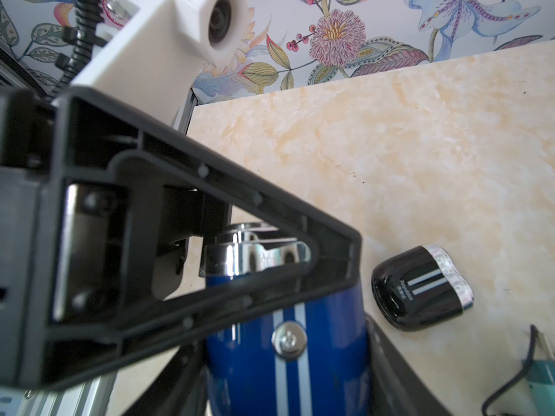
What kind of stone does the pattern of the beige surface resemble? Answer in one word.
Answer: Marble
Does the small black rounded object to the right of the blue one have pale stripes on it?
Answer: Yes, it does.
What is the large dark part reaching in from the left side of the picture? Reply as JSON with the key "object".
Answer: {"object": "robot gripper finger"}
i need the depth for the point at x=239, y=102
Answer: 15.7in.
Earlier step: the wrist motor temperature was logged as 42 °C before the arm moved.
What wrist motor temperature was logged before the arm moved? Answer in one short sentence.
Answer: The wrist motor temperature was logged as 42 °C.
